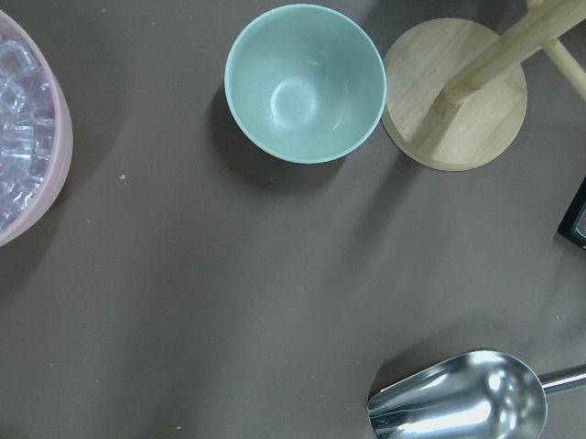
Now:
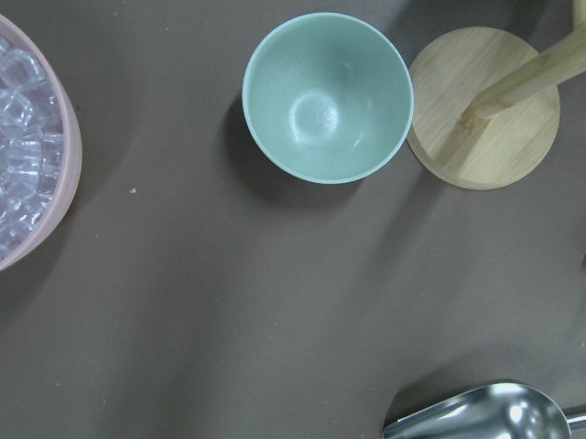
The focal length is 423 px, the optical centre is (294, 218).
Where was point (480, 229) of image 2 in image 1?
[455, 207]
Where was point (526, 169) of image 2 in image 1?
[496, 150]
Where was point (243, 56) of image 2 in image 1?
[225, 48]
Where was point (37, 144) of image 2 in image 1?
[30, 128]
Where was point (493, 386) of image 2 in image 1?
[471, 354]
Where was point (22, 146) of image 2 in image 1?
[15, 130]
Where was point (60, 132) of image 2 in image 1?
[52, 117]
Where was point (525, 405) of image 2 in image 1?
[503, 374]
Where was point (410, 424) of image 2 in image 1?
[394, 395]
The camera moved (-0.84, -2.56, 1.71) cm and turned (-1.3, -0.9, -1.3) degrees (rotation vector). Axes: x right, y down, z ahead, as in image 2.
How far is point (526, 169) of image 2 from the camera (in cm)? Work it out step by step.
Match in image 1: (496, 150)
Lens distortion: small
Without the rotation = (496, 150) rotated by (1.3, 0.9, 1.3) degrees = (507, 144)
Shift in y = 144 − 169 = -25 px
Pixels from centre = 144 − 218 = -74 px
Depth = (focal length × move down − pixels from centre × move ahead) / shift = (423 × (-2.56) − (-74) × 1.71) / (-25) = (-1082.88 − (-126.54)) / (-25) = -956.34 / (-25) = 38.3 cm
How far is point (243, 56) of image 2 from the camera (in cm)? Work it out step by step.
Match in image 1: (225, 48)
Lens distortion: small
Without the rotation = (225, 48) rotated by (1.3, 0.9, 1.3) degrees = (235, 36)
Shift in y = 36 − 56 = -20 px
Pixels from centre = 36 − 218 = -182 px
Depth = (focal length × move down − pixels from centre × move ahead) / shift = (423 × (-2.56) − (-182) × 1.71) / (-20) = (-1082.88 − (-311.22)) / (-20) = -771.66 / (-20) = 38.6 cm
